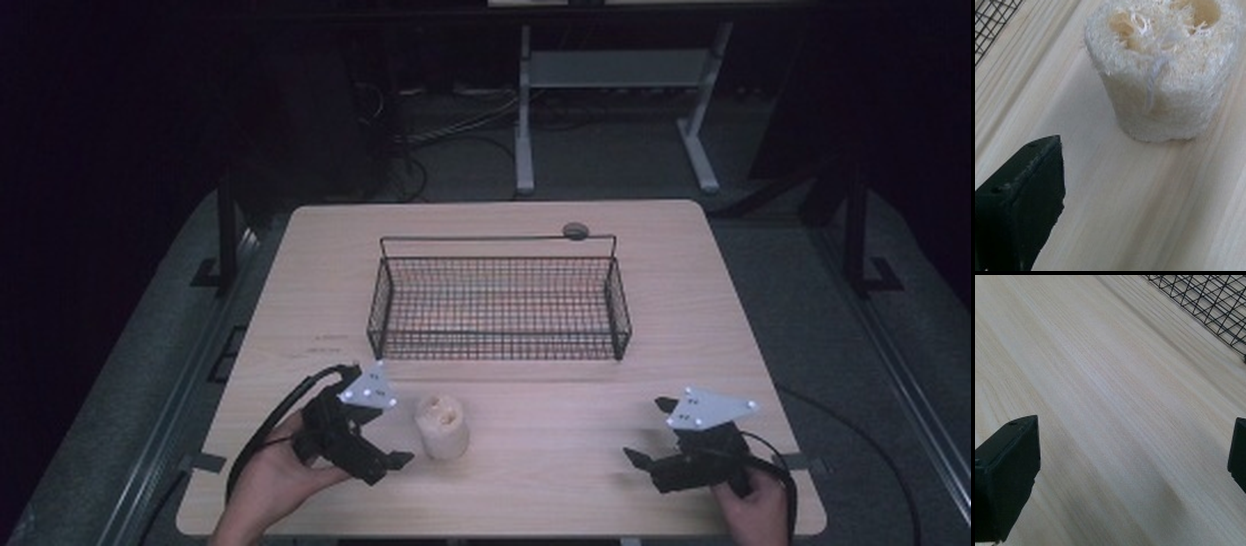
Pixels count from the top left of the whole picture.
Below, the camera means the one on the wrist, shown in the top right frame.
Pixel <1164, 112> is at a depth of 113 millimeters.
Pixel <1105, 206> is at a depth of 171 millimeters.
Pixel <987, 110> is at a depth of 197 millimeters.
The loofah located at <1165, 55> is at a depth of 101 millimeters.
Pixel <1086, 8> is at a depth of 207 millimeters.
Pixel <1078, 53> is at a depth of 199 millimeters.
